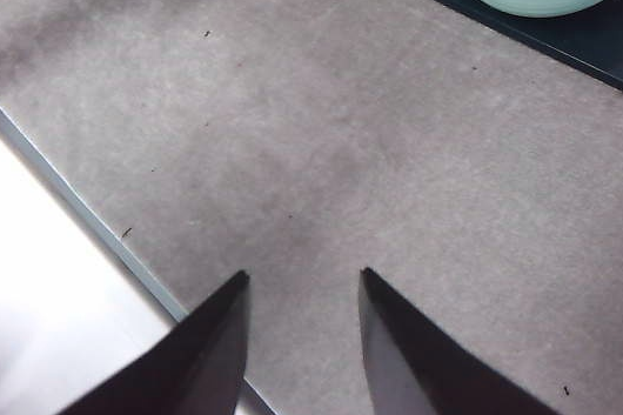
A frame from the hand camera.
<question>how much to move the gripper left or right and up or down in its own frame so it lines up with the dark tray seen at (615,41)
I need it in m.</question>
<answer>Go 0.175m to the right and 0.026m up.</answer>
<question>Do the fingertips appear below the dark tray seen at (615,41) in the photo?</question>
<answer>Yes.</answer>
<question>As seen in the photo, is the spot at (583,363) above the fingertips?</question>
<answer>No.</answer>
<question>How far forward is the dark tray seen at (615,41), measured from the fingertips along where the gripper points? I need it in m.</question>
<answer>0.198m forward.</answer>
